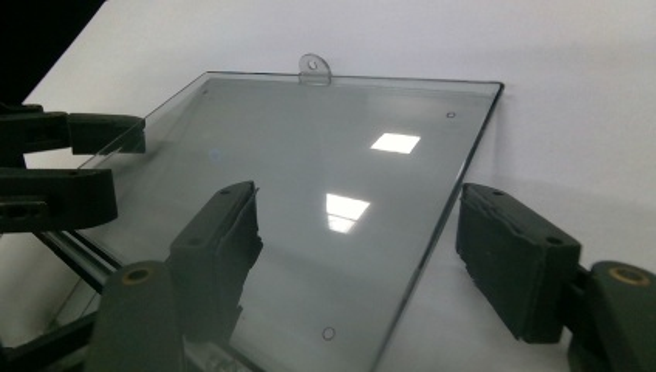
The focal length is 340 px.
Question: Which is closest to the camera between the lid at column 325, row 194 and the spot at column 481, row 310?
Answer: The spot at column 481, row 310, by the look of it.

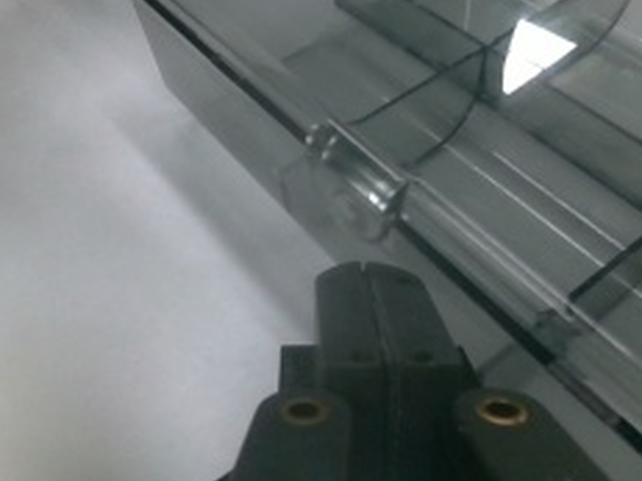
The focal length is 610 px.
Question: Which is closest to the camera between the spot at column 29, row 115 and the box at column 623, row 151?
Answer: The box at column 623, row 151, by the look of it.

